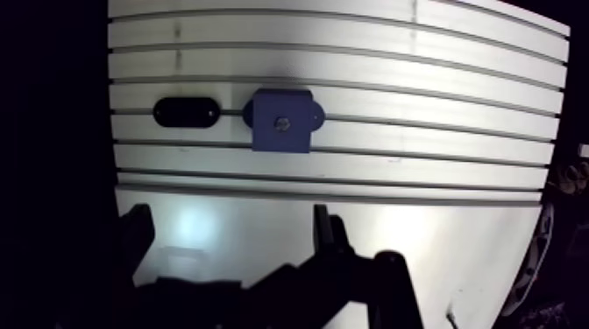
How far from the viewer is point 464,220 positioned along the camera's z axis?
1.748 feet

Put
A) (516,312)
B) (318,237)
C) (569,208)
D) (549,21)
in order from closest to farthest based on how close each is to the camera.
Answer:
(318,237), (549,21), (569,208), (516,312)

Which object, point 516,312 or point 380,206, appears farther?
point 516,312

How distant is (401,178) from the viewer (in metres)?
0.518

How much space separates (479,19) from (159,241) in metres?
0.649

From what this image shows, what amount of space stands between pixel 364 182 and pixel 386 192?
0.040m

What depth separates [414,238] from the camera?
1.791ft

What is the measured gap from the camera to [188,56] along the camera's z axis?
0.456 m

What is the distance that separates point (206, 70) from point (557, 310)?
2.820 meters

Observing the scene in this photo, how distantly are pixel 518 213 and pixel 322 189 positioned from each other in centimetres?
38.5

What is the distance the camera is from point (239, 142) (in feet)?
1.644

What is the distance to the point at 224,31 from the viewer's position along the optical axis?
44.3 cm

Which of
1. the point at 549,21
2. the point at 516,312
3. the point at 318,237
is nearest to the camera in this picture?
the point at 318,237

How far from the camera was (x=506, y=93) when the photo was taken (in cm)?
46.4

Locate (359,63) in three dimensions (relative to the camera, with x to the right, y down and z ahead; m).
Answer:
(0.099, -0.158, 0.458)

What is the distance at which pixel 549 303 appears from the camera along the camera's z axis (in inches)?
72.52

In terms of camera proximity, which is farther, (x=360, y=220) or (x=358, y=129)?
(x=360, y=220)

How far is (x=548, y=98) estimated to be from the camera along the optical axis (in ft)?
1.517

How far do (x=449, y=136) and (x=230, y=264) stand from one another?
42.5 centimetres

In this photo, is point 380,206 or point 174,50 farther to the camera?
point 380,206

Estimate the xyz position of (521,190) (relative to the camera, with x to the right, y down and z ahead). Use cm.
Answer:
(43.9, 3.2, 52.9)

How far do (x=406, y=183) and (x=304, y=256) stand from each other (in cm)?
20.9

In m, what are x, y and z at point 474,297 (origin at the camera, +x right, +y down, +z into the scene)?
(0.387, 0.262, 0.596)
